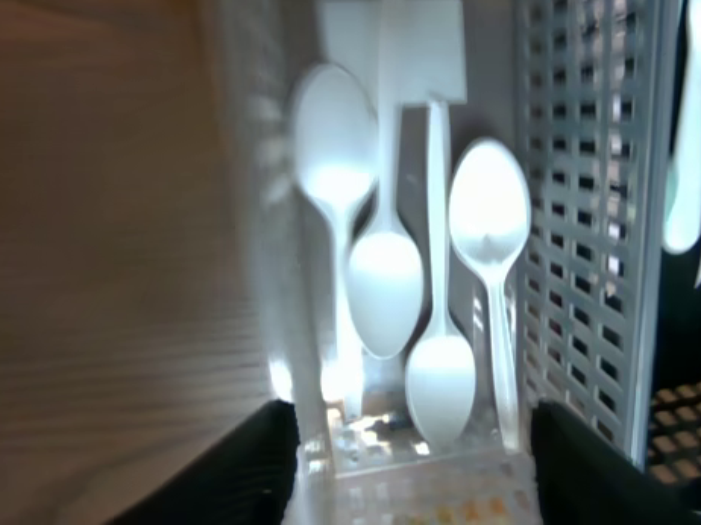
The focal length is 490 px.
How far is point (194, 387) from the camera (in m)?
0.234
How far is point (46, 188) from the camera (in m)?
0.199
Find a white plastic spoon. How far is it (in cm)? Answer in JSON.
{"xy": [440, 367], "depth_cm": 24.6}
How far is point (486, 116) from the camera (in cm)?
22.6
